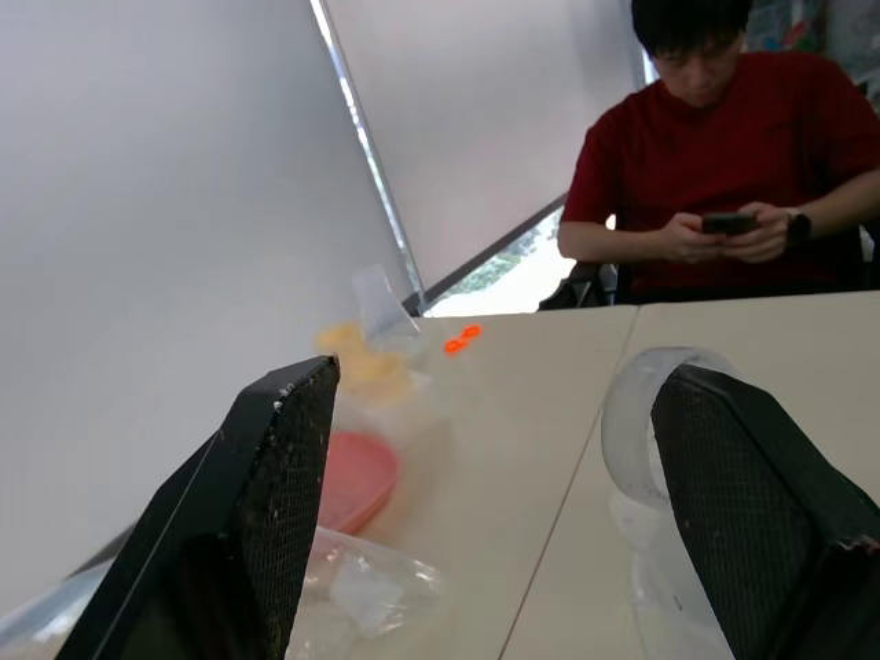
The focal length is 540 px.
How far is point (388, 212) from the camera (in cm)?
109.1
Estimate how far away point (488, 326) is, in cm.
75.7
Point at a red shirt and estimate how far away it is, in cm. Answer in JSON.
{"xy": [792, 131], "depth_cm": 96.5}
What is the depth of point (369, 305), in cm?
71.3
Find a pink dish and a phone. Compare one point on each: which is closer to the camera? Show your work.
Pink dish: pixel (359, 494), depth ~ 47.5 cm
Phone: pixel (717, 223), depth ~ 85.0 cm
Depths: 47.5 < 85.0
Closer: pink dish
